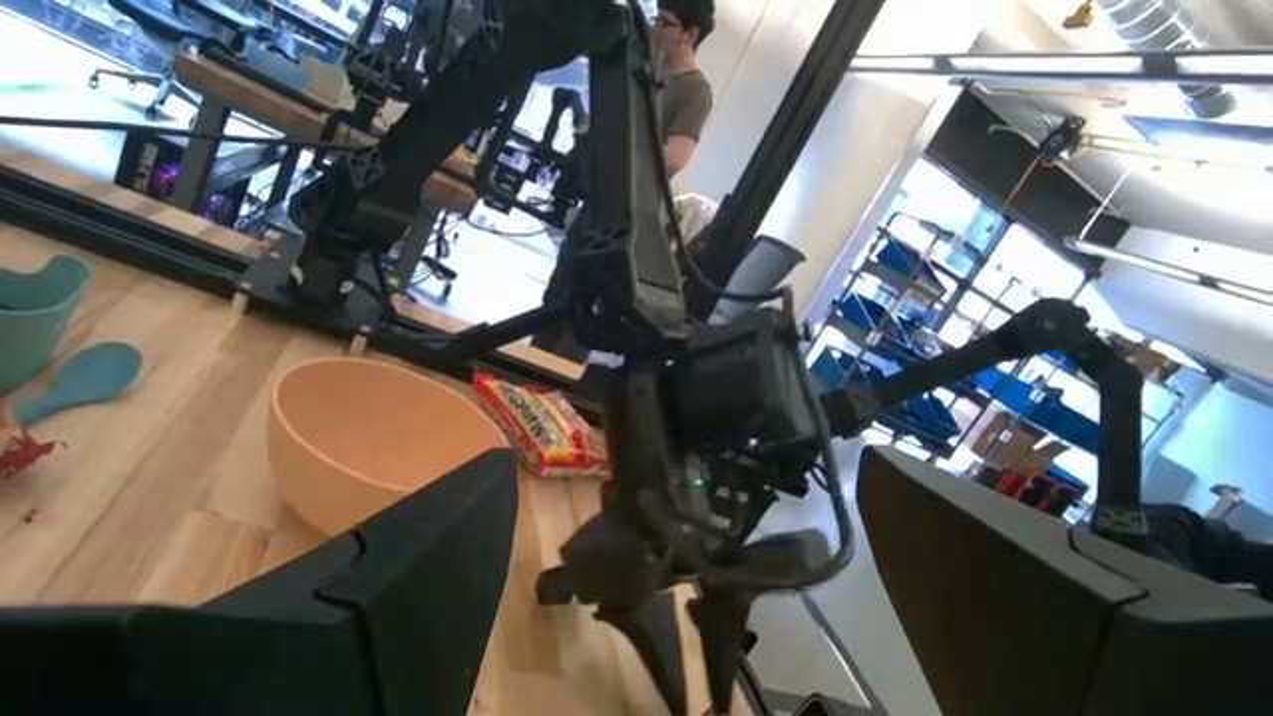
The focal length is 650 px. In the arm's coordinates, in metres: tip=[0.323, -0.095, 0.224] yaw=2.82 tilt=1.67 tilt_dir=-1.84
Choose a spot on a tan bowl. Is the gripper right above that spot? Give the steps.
Tan bowl: pixel (372, 428)
Going straight down, the gripper lands: below the picture
Error right in the picture ≈ -0.129 m
Error up in the picture ≈ 0.323 m
Picture right, in the arm's axes = (cos(yaw), sin(yaw)) = (cos(2.82), sin(2.82)) = (-0.949, 0.316)
Picture up, in the arm's axes = (-sin(yaw), cos(yaw)) = (-0.316, -0.949)
Move = error right × picture right + error up × picture up = -0.129 × (-0.949, 0.316) + 0.323 × (-0.316, -0.949) = (0.020, -0.347) m
Target = tip + move = (0.323, -0.095) + (0.020, -0.347) = (0.343, -0.442) m
Distance to move = √(0.020² + (-0.347)²) = 0.348 m
Lined up (within 0.02 m)? 0.348 ≥ 0.02, so no
